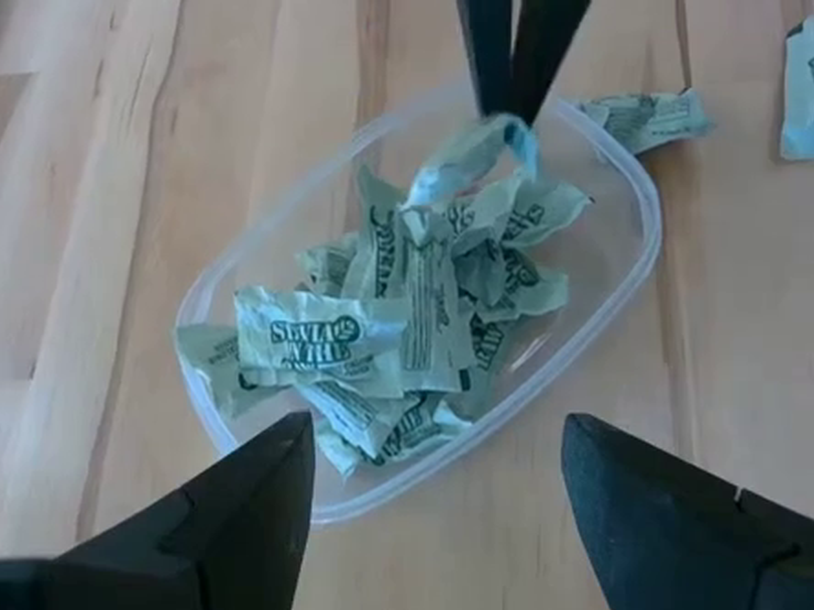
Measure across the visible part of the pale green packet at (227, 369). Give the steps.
Physical span ≈ 3.1 cm
Edge pixels: (195, 324), (252, 405)
Span in the image = √((252 − 195)² + (405 − 324)²) = 99 px
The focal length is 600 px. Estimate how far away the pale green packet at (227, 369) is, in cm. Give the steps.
Distance = focal length × physical span / span in the image = 600 × 3.1 / 99 = 18.8 cm
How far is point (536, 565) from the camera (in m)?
0.18
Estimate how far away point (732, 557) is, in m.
0.06
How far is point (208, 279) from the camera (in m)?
0.24
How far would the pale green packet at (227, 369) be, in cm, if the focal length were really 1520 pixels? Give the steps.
Distance = focal length × physical span / span in the image = 1520 × 3.1 / 99 = 47.6 cm
